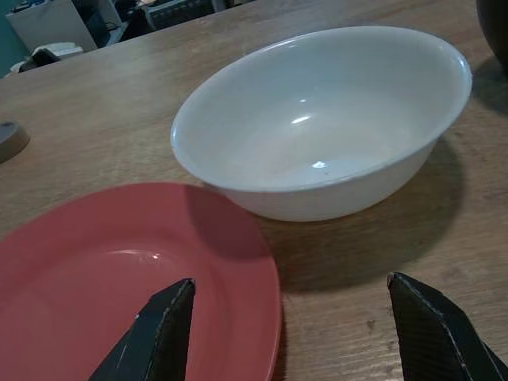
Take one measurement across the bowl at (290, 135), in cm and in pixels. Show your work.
Actual size: about 14.1 cm
Opposite edges: (188, 170), (470, 76)
Size in pixels = sqrt((470 - 188)^2 + (170 - 76)^2) = 297 px
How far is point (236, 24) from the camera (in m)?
0.467
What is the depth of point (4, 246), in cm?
26.1
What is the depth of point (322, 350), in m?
0.175
